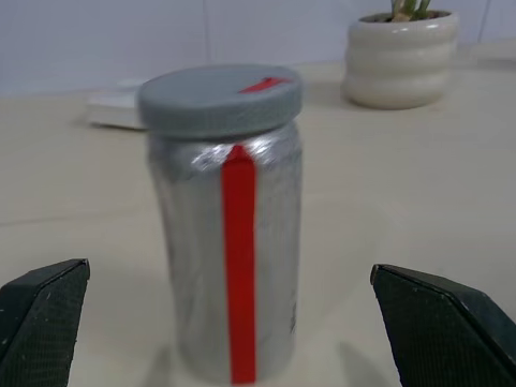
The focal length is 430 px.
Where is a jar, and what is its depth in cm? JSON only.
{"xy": [230, 270], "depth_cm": 13.5}
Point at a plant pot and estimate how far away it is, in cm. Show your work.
Pixel: (398, 58)
Opposite edges: (346, 44), (452, 54)
Apparent size = sqrt((452 - 346)**2 + (54 - 44)**2) = 106 px
Real size ~ 10.3 cm
Distance from the camera = focal length * real size / apparent size = 430 * 10.3 / 106 = 41.8 cm
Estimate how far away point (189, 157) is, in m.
0.12
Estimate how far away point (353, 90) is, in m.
0.47
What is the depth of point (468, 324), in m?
0.07
